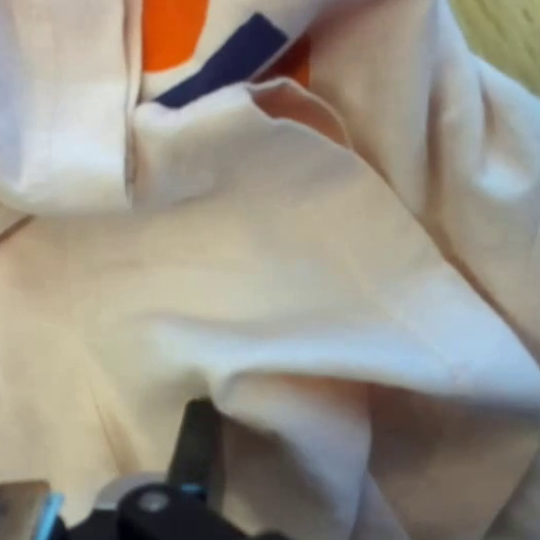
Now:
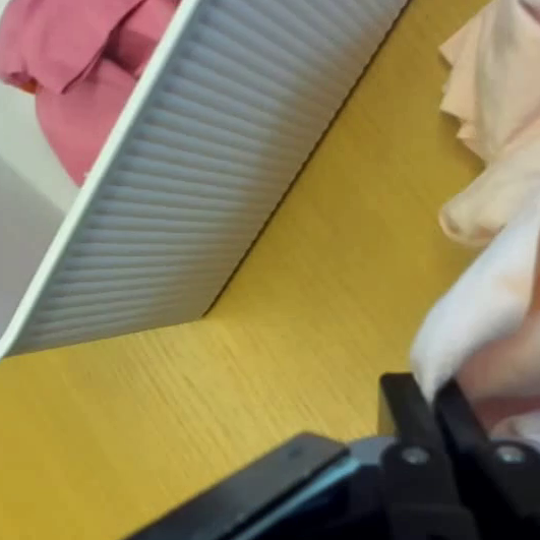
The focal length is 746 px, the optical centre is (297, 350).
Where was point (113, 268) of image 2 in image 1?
out of view
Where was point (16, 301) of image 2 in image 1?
out of view
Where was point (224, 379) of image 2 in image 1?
out of view
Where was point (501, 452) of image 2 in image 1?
on the gripper
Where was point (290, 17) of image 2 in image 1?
out of view
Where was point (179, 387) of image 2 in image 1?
out of view
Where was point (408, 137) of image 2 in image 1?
out of view
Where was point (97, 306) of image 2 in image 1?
out of view
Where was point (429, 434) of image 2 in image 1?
on the gripper
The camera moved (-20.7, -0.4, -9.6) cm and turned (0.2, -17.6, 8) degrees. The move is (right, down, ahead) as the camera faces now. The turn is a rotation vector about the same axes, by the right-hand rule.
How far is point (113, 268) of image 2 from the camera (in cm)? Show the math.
Same point in image 1: out of view, so can't triangulate
Depth ≈ 30.4 cm
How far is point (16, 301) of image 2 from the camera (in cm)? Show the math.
Same point in image 1: out of view, so can't triangulate
Depth ≈ 35.1 cm
